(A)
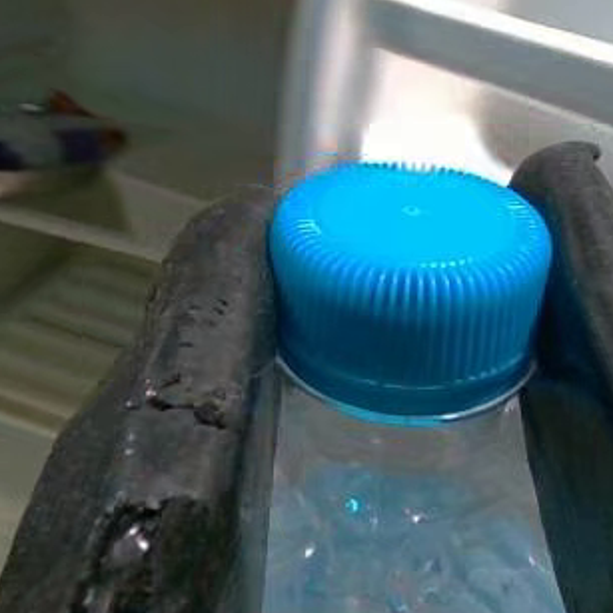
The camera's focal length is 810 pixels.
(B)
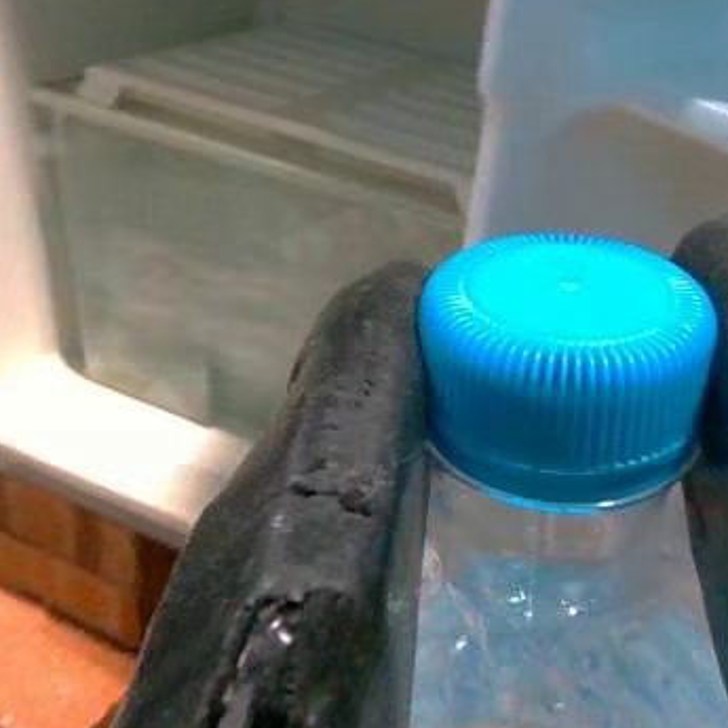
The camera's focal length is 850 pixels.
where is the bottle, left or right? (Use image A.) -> Right
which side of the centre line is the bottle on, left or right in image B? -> Right
